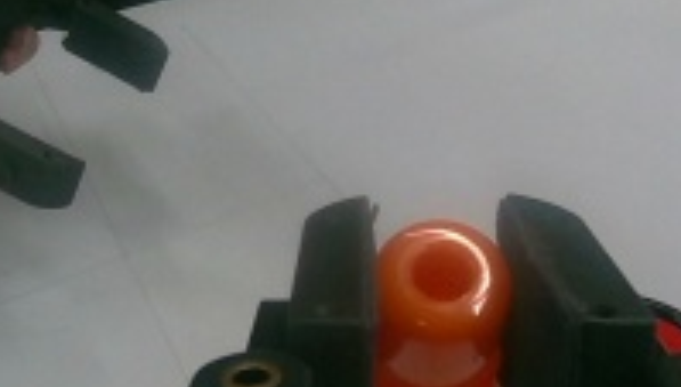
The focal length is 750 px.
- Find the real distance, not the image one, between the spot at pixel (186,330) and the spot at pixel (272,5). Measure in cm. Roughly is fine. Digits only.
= 28
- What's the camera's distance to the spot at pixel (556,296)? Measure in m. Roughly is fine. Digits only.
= 0.08
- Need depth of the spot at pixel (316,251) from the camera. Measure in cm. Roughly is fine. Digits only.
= 9
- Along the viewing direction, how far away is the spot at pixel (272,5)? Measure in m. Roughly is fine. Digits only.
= 0.49
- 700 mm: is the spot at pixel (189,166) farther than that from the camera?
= nope
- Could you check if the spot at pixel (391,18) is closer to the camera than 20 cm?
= nope
